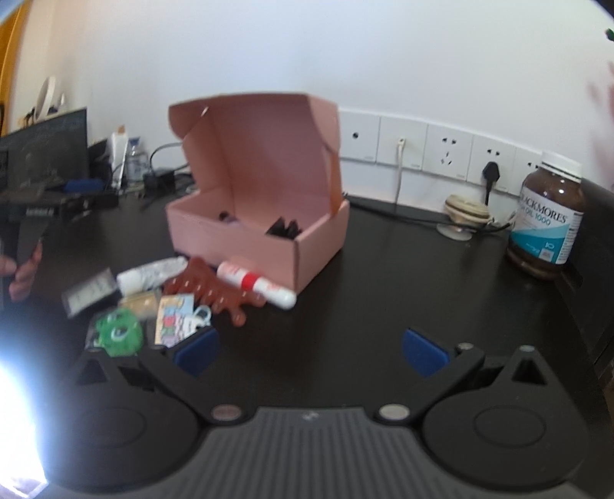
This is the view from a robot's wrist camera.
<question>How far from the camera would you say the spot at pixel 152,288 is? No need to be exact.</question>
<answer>Depth: 10 inches.</answer>
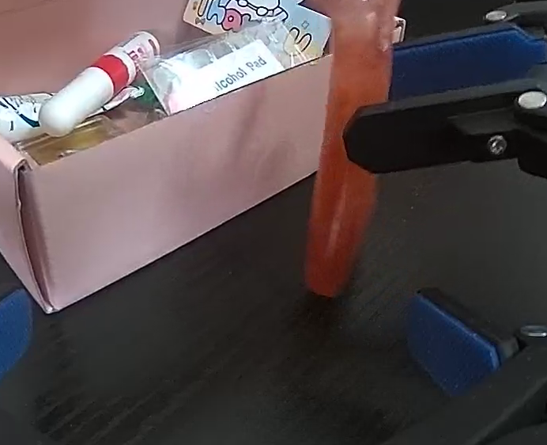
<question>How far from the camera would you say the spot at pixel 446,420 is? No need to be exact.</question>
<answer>Depth: 3 inches.</answer>
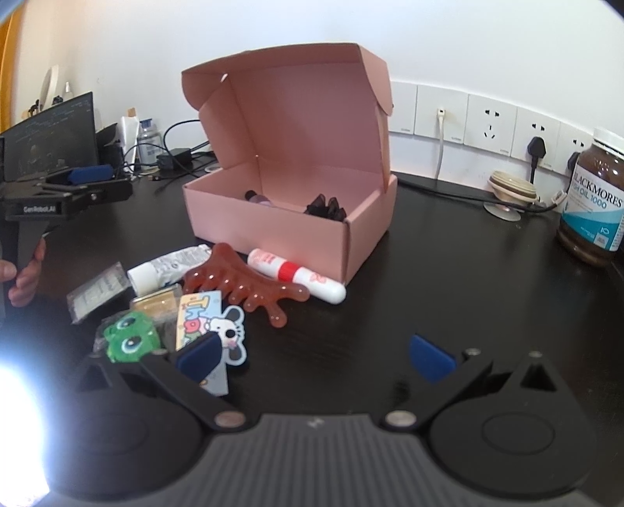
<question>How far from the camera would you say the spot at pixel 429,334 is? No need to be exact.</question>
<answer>Depth: 7 inches.</answer>
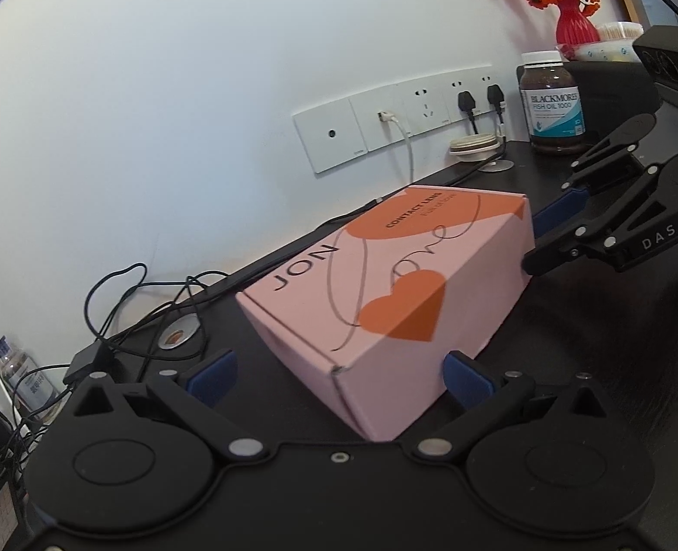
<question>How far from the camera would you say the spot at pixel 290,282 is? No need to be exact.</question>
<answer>Depth: 7 inches.</answer>
